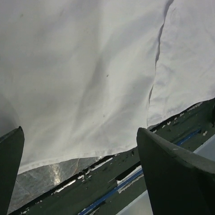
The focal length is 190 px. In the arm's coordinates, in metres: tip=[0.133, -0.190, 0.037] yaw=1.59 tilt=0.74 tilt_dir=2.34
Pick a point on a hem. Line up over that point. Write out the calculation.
Hem: pixel (69, 158)
Spot straight below the gripper: (62, 118)
Error right in the picture ≈ 0.006 m
Error up in the picture ≈ -0.047 m
Picture right, in the arm's axes = (cos(yaw), sin(yaw)) = (cos(1.59), sin(1.59)) = (-0.019, 1.000)
Picture up, in the arm's axes = (-sin(yaw), cos(yaw)) = (-1.000, -0.019)
Move = error right · picture right + error up · picture up = 0.006 · (-0.019, 1.000) + (-0.047) · (-1.000, -0.019) = (0.047, 0.007) m
Goal = tip + move = (0.133, -0.190) + (0.047, 0.007) = (0.180, -0.183) m
Length of the move = √(0.047² + 0.007²) = 0.048 m
Lined up before moving (within 0.02 m)? 0.048 ≥ 0.02, so no
